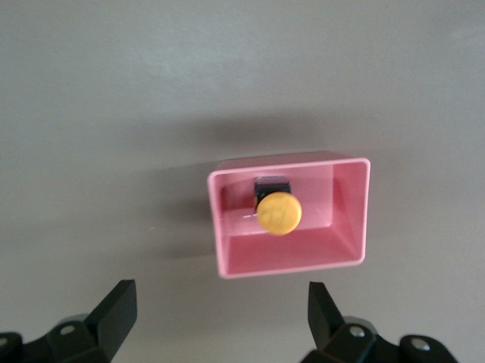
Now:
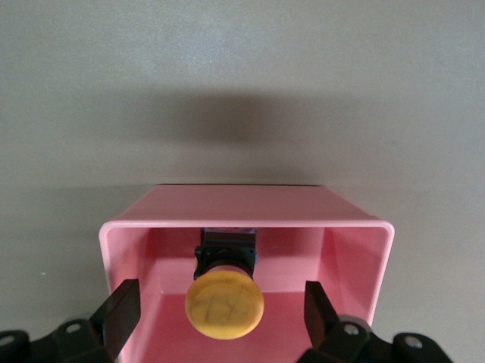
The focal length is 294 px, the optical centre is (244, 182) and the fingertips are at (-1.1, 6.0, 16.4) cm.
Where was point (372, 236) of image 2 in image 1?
[358, 171]
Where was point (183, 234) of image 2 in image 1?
[242, 190]
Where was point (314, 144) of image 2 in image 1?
[319, 125]
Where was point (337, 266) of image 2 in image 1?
[343, 202]
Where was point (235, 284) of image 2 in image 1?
[284, 197]
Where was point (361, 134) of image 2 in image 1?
[349, 115]
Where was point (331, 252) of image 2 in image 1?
[339, 197]
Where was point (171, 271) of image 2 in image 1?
[236, 218]
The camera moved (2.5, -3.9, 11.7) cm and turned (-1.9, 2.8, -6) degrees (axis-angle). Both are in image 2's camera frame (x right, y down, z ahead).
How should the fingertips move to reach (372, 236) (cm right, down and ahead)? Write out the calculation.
Same point in image 1: (358, 171)
Lens distortion: small
With the camera's turn undone = (358, 171) rotated by (1.9, -2.8, 6) degrees = (343, 173)
Disparity in y = 173 - 236 = -63 px
Pixels from centre = 173 - 182 = -9 px
Depth = (focal length * move down - pixels from centre * move ahead) / disparity = (294 * (-3.9) - (-9) * 11.7) / (-63) = (-1146.6 - (-105.3)) / (-63) = -1041.3 / (-63) = 16.5 cm
Right of the camera = (x - centre x) * depth / focal length = (372 - 244) * 16.5 / 294 = 7.2 cm
Down from the camera = (y - centre y) * depth / focal length = (236 - 182) * 16.5 / 294 = 3.0 cm
Offset = (right, down, depth) - fingertips = (7.2, 3.0, 16.5) - (-1.1, 6.0, 16.4) = (8.3, -3.0, 0.1) cm
Between the fingers? no
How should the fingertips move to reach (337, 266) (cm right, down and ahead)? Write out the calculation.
Same point in image 1: (343, 202)
Lens distortion: small
With the camera's turn undone = (343, 202) rotated by (1.9, -2.8, 6) degrees = (325, 201)
Disparity in y = 201 - 266 = -65 px
Pixels from centre = 201 - 182 = 19 px
Depth = (focal length * move down - pixels from centre * move ahead) / disparity = (294 * (-3.9) - 19 * 11.7) / (-65) = (-1146.6 - 222.3) / (-65) = -1368.9 / (-65) = 21.1 cm
Right of the camera = (x - centre x) * depth / focal length = (337 - 244) * 21.1 / 294 = 6.7 cm
Down from the camera = (y - centre y) * depth / focal length = (266 - 182) * 21.1 / 294 = 6.0 cm
Offset = (right, down, depth) - fingertips = (6.7, 6.0, 21.1) - (-1.1, 6.0, 16.4) = (7.8, 0.0, 4.7) cm
Between the fingers? no
